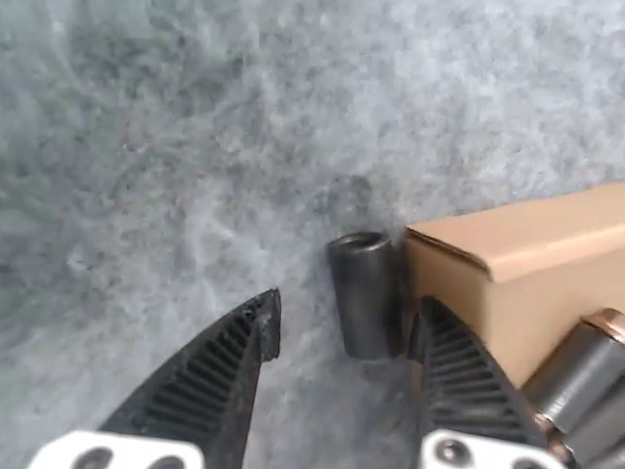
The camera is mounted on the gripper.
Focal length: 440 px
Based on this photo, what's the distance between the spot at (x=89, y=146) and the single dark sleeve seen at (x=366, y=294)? About 8.4 centimetres.
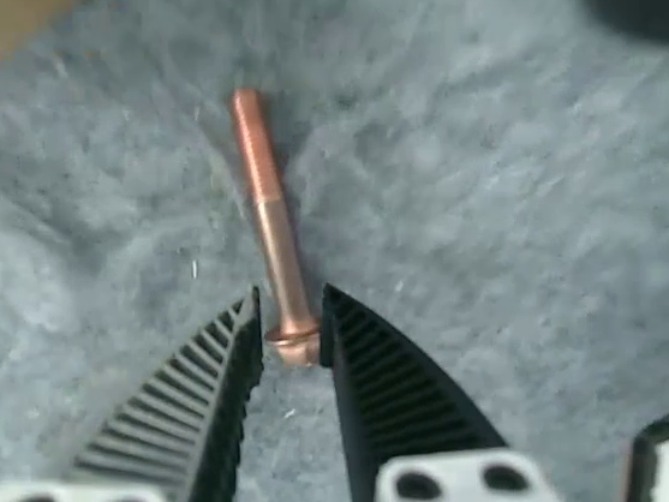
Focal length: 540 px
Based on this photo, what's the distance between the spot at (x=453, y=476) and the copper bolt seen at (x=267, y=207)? About 8.9 centimetres.
